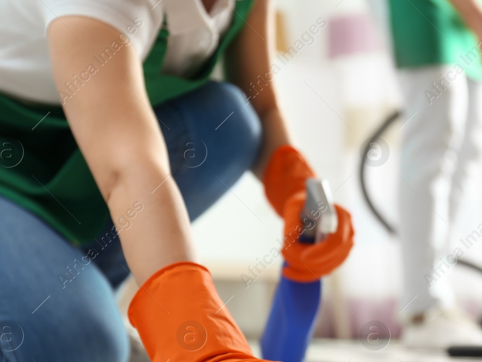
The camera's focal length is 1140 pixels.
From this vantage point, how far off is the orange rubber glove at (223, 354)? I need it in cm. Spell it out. one hundred seven centimetres
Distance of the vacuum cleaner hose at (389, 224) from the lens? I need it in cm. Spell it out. three hundred eight centimetres
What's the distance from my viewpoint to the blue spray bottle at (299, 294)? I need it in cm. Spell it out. one hundred thirty-nine centimetres
